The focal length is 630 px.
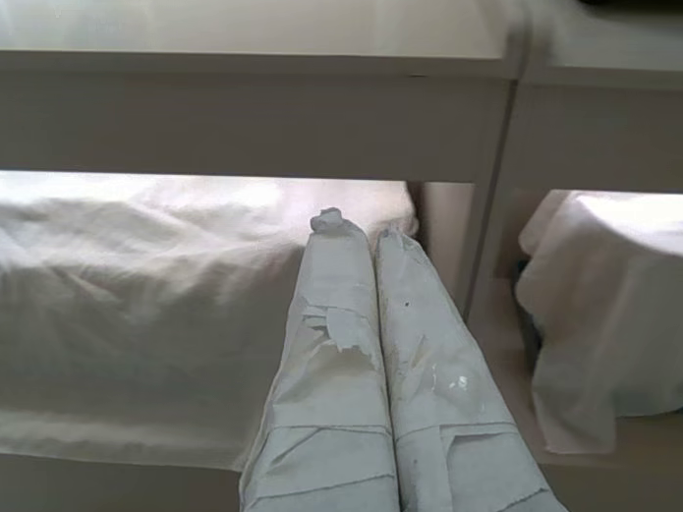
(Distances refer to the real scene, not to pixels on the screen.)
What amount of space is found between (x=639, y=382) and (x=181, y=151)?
23.74 inches

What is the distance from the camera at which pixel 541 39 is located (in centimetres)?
44.1

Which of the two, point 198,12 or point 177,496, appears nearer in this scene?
point 198,12

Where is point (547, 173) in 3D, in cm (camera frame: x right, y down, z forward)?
(16.3, -6.5, 51.6)

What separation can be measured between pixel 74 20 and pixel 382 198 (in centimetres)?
41.4

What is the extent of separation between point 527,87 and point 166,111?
0.867 ft

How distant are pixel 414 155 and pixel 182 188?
412mm

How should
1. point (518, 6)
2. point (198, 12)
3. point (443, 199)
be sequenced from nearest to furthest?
point (518, 6)
point (198, 12)
point (443, 199)

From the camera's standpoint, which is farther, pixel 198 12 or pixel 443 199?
pixel 443 199

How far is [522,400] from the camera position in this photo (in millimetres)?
834

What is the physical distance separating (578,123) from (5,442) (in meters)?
0.74

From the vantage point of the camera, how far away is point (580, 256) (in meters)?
0.76

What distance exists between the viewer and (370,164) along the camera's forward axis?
0.51 metres

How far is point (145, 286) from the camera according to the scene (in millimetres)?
748

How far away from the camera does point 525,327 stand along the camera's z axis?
91.6cm

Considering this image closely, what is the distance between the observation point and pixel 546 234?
0.79 metres

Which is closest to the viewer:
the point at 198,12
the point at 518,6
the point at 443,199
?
the point at 518,6

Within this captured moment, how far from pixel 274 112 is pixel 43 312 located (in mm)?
457

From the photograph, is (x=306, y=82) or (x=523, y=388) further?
(x=523, y=388)

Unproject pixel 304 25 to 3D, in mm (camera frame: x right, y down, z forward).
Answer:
(-28, -173, 489)

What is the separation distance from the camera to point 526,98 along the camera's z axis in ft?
1.56

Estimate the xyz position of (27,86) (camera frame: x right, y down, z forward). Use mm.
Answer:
(-233, -125, 470)

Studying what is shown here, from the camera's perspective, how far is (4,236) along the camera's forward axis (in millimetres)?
783
